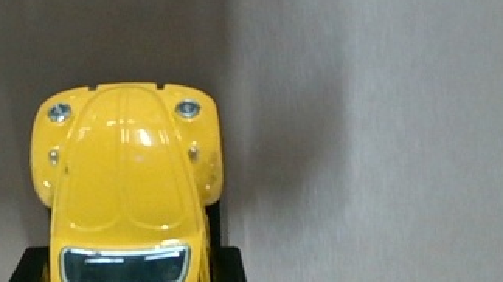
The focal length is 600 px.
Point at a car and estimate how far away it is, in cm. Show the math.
Pixel: (126, 154)
Endpoints: (50, 254), (208, 254)
Size in pixels = 208 − 50 = 158 px
True size ≈ 3.4 cm
Depth = focal length × true size ÷ size in pixels = 600 × 3.4 ÷ 158 = 12.9 cm
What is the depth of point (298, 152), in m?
0.159
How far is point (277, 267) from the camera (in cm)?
16.5
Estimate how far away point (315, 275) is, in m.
0.164
